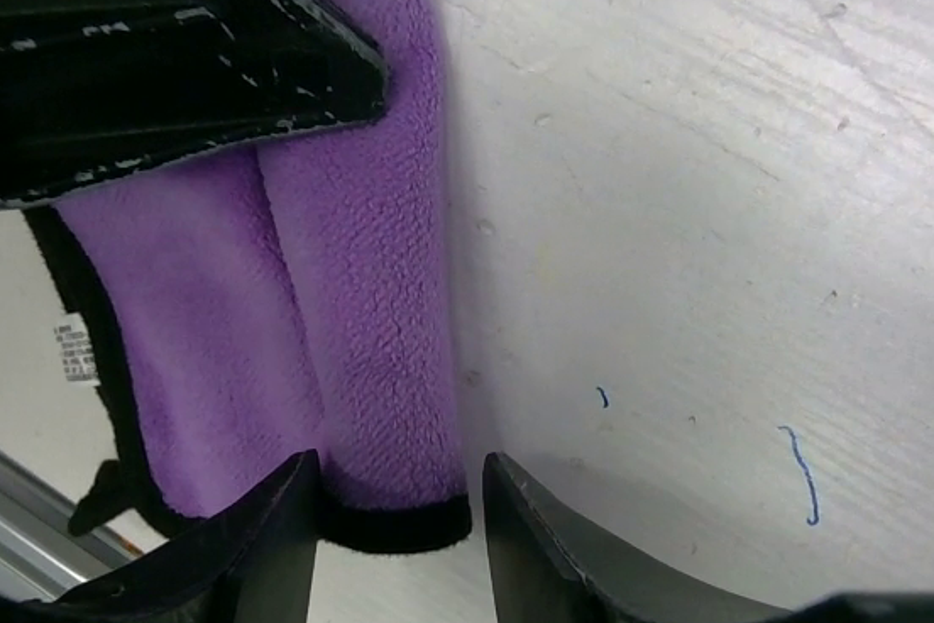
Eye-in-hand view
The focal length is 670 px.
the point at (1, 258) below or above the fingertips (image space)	above
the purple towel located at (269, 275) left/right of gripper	left
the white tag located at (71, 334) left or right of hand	left
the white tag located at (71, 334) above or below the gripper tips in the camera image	above
